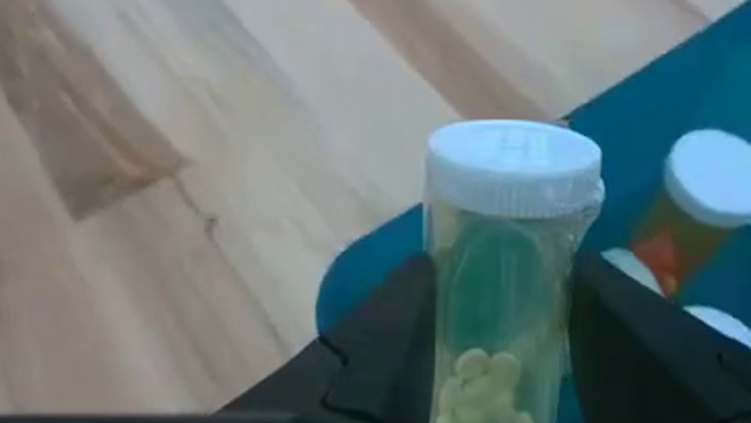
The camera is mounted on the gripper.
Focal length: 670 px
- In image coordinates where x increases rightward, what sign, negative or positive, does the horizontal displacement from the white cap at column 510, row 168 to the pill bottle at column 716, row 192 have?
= positive
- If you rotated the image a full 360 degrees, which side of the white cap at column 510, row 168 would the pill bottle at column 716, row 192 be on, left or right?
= right
